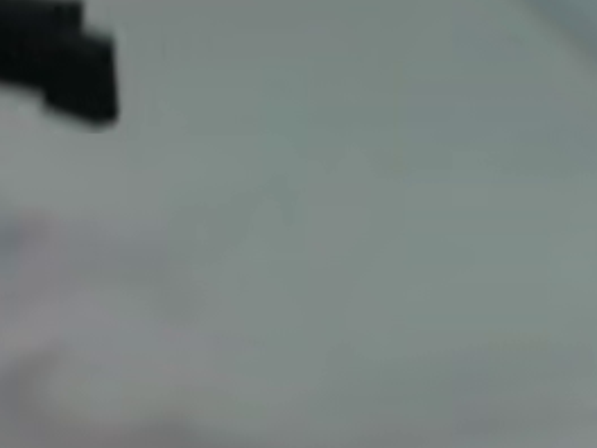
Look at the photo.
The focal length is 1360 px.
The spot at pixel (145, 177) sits 593 millimeters from the camera.
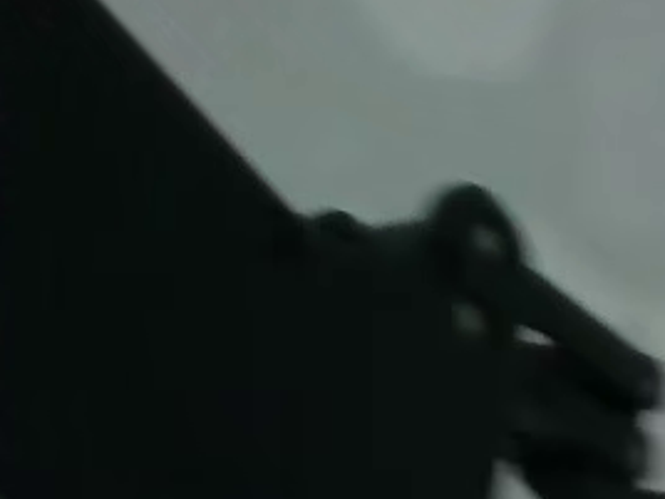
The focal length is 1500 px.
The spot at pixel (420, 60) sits 421 millimeters from the camera.
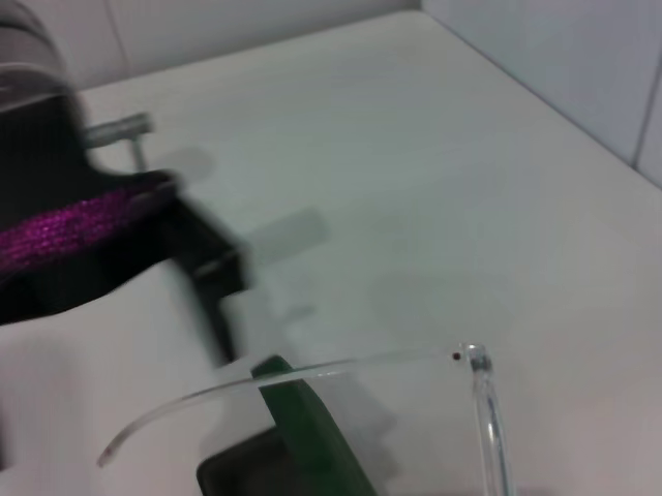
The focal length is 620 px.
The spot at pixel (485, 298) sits 438 millimeters from the camera.
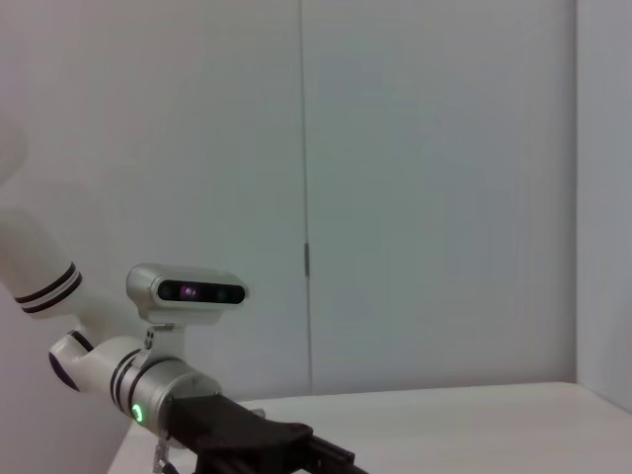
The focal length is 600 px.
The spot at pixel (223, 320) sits 767 millimeters from the camera.
